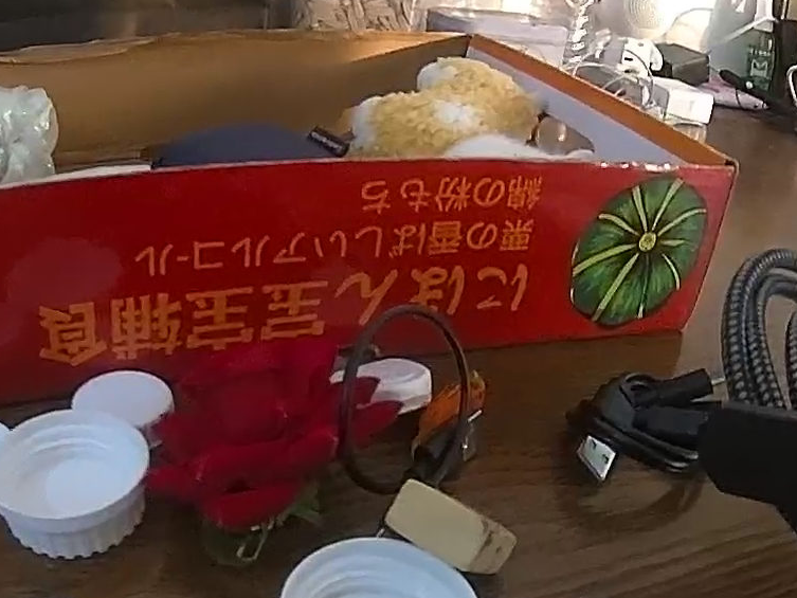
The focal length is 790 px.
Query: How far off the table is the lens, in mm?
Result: 142
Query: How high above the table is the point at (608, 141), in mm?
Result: 54
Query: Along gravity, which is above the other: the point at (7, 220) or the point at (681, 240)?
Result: point at (7, 220)
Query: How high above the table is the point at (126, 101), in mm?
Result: 35
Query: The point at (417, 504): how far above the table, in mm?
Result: 25
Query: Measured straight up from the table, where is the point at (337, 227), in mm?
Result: 52
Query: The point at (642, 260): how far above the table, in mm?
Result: 35
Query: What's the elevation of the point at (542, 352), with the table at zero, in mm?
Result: 0
